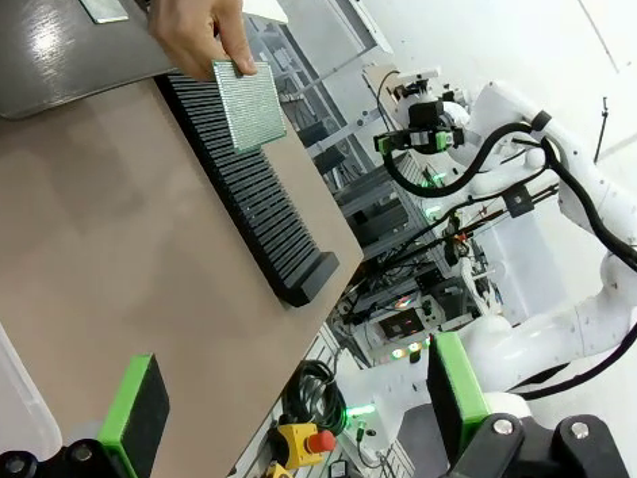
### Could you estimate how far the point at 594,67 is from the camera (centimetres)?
about 358.1 cm

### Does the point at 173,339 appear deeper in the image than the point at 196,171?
no

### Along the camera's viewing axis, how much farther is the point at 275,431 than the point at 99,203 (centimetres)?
about 29.1 cm

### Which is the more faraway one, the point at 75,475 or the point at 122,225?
the point at 122,225

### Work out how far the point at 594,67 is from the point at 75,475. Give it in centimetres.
about 452.0 cm

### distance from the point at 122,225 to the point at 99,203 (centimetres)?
about 3.9 cm

